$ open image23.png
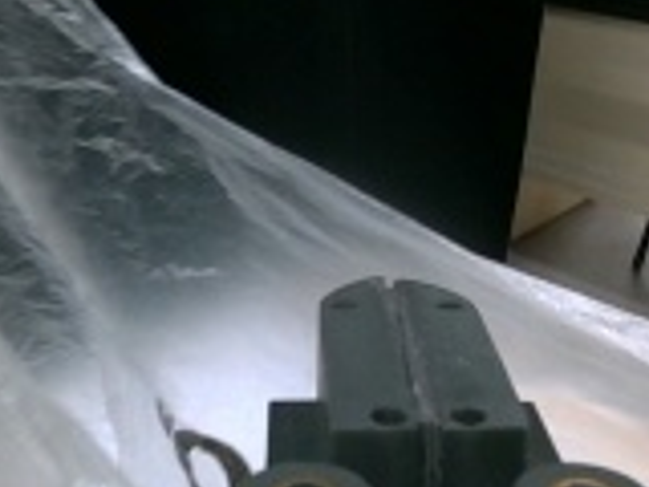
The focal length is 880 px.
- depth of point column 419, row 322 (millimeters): 106
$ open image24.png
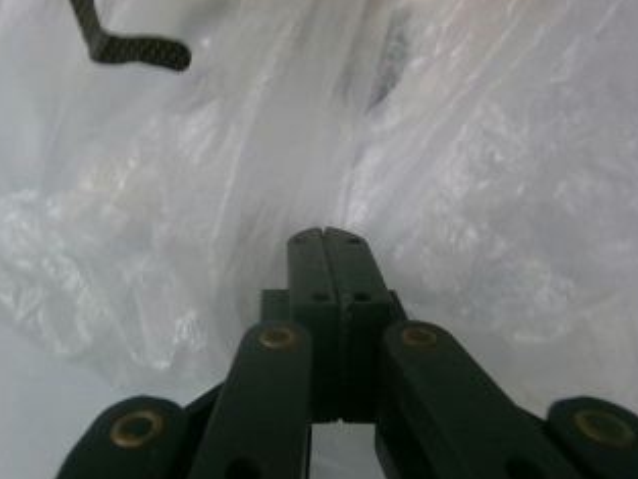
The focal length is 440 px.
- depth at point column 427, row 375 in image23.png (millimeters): 89
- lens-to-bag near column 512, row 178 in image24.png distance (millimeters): 164
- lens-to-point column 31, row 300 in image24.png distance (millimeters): 145
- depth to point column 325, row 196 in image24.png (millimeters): 159
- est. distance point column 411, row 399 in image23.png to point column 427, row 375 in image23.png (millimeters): 6
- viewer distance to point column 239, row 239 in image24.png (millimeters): 159
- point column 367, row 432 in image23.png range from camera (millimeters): 79
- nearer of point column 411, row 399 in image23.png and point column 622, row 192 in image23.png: point column 411, row 399 in image23.png
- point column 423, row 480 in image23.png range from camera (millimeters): 79
